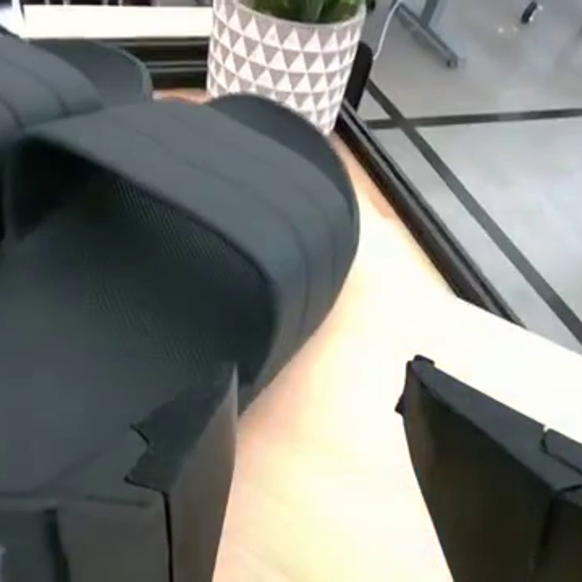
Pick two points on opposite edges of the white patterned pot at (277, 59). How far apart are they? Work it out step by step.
Actual size ≈ 12.3 cm
Opposite edges: (208, 57), (350, 71)
Size in the image = √((350 − 208)² + (71 − 57)²) = 143 px
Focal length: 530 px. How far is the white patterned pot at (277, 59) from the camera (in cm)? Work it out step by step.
Depth = focal length × actual size ÷ size in the image = 530 × 12.3 ÷ 143 = 45.6 cm
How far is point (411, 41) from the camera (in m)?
2.808
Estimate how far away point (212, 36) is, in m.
0.450
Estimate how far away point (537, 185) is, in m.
2.126
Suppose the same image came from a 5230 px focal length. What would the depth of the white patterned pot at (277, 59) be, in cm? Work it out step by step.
Depth = focal length × actual size ÷ size in the image = 5230 × 12.3 ÷ 143 = 449.9 cm
